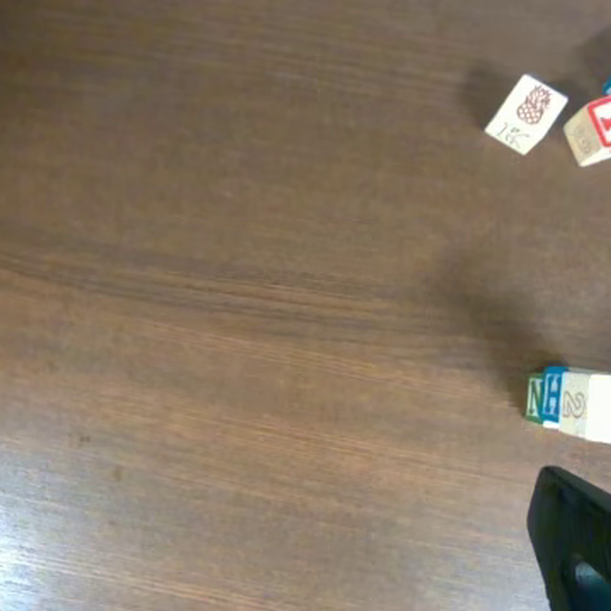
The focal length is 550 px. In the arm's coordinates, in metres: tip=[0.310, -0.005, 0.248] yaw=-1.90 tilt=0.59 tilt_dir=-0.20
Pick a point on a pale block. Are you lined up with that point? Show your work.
Pale block: at (532, 107)
Where the gripper would land: (297, 413)
Error right in the picture ≈ 0.140 m
Error up in the picture ≈ 0.184 m
Picture right, in the arm's axes = (cos(yaw), sin(yaw)) = (cos(-1.90), sin(-1.90)) = (-0.323, -0.946)
Picture up, in the arm's axes = (-sin(yaw), cos(yaw)) = (0.946, -0.323)
Move = error right × picture right + error up × picture up = 0.140 × (-0.323, -0.946) + 0.184 × (0.946, -0.323) = (0.129, -0.192) m
New position = tip + move = (0.310, -0.005) + (0.129, -0.192) = (0.439, -0.197) m
Distance to move = √(0.129² + (-0.192)²) = 0.231 m
Lined up (within 0.02 m)? 0.231 ≥ 0.02, so no
